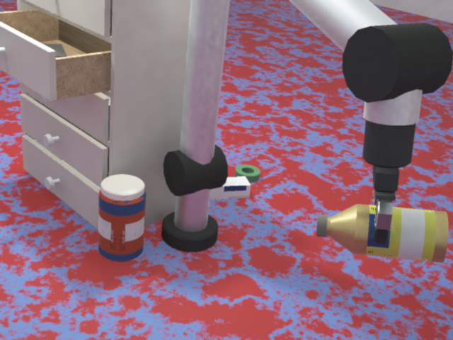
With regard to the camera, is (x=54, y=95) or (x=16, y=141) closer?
(x=54, y=95)

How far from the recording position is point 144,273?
1141mm

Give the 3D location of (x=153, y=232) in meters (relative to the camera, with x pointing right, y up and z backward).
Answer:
(-0.151, -0.130, -1.268)

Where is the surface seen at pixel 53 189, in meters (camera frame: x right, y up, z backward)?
(-0.381, -0.043, -1.340)

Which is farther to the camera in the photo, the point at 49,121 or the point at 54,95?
the point at 49,121

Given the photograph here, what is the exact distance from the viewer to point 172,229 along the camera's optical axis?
1.220m

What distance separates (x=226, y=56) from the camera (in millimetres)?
2499

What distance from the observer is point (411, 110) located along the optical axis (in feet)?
2.381

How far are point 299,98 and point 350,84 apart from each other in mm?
1391

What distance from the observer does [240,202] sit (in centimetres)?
141.8

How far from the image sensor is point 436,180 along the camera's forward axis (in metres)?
1.642

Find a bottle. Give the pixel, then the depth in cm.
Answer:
(402, 238), 77.4 cm

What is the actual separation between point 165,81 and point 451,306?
68.9cm

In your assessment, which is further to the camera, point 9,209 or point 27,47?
point 9,209

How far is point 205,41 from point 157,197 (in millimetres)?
375

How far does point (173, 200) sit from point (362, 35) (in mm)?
698

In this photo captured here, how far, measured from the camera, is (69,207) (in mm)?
1323

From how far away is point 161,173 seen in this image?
125.5cm
